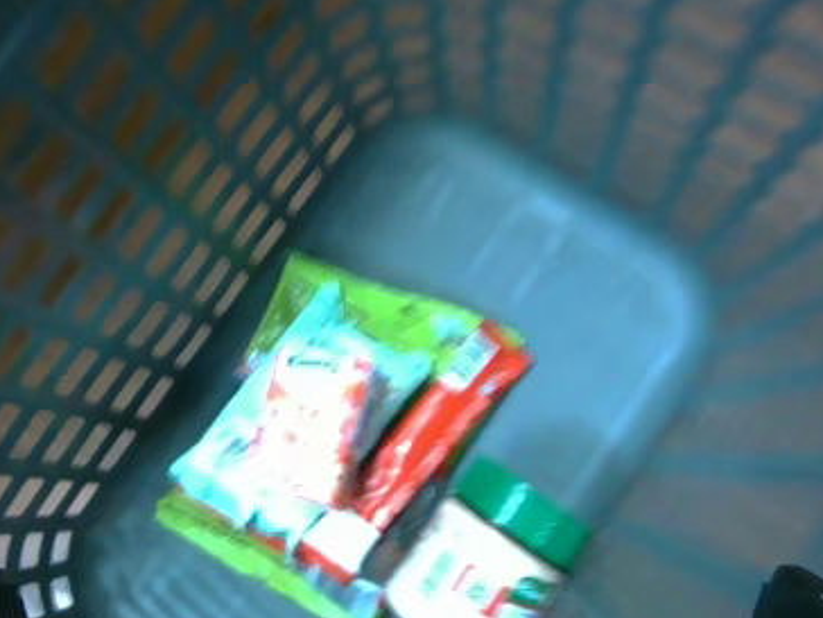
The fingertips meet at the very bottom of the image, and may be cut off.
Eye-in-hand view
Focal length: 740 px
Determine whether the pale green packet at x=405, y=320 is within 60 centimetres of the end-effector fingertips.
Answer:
Yes
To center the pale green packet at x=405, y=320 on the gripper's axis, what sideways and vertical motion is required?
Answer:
0.6 centimetres right, then 8.1 centimetres down
